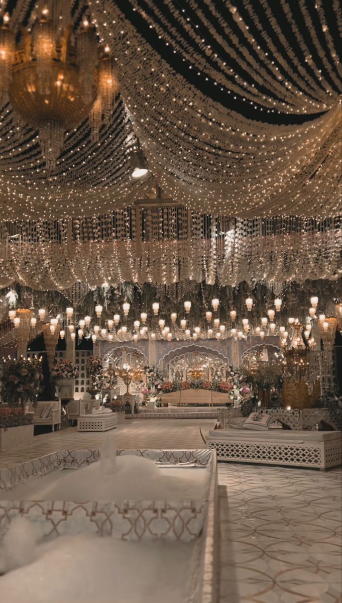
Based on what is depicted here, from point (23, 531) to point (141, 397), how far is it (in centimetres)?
1728

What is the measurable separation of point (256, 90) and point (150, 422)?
13333 millimetres

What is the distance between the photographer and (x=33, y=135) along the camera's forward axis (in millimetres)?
3951

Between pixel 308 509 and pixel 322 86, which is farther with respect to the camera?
pixel 308 509

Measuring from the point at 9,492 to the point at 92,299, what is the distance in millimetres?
9127

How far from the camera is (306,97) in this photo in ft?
11.5

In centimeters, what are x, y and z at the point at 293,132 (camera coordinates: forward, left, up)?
(390, -95, 132)

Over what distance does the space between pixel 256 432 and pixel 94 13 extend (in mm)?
6294

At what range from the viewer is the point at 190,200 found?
16.7ft

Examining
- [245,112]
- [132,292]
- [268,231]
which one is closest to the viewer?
[245,112]

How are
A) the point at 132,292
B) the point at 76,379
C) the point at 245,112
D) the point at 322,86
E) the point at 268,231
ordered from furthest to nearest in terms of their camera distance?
the point at 76,379 > the point at 132,292 > the point at 268,231 > the point at 245,112 > the point at 322,86

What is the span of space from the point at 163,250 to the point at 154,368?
43.7 feet

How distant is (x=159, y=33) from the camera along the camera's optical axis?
2934mm

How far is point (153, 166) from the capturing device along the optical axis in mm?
4488

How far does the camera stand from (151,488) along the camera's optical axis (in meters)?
3.44

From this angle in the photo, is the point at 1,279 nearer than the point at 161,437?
Yes

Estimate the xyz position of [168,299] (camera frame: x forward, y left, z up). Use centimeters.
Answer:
(1260, 6, 4)

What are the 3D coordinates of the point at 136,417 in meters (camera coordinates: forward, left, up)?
(17.38, 1.18, -4.03)

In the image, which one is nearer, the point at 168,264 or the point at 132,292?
the point at 168,264

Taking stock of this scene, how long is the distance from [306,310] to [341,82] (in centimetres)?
1033

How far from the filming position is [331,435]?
7262 millimetres

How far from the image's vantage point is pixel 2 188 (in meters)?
4.70

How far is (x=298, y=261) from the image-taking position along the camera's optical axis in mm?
7500
